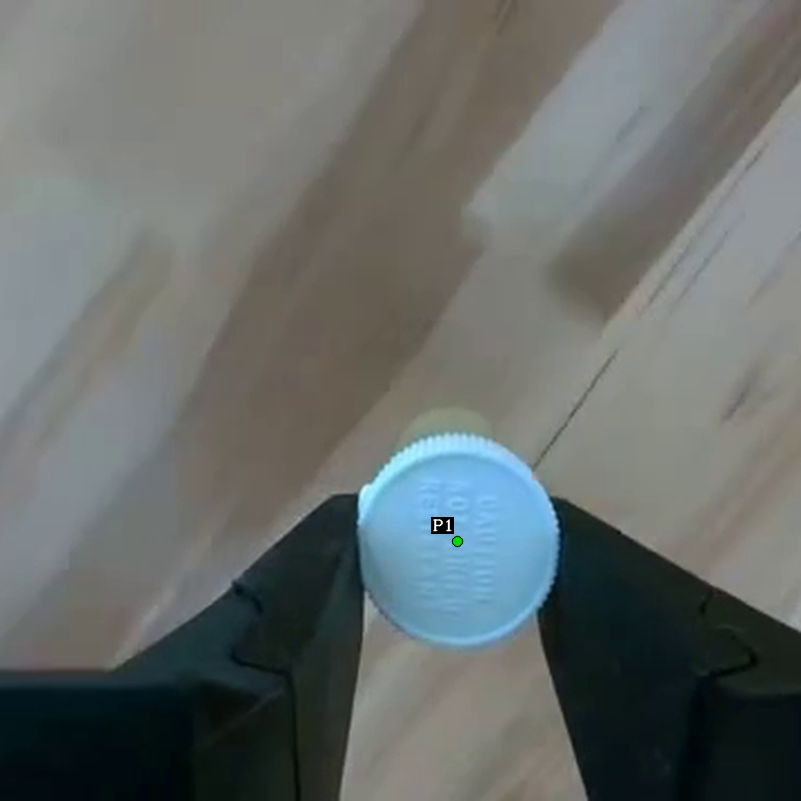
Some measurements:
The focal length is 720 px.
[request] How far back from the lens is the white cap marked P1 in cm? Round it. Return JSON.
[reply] {"estimate_cm": 9}
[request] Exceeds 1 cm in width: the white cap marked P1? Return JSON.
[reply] {"estimate": true}
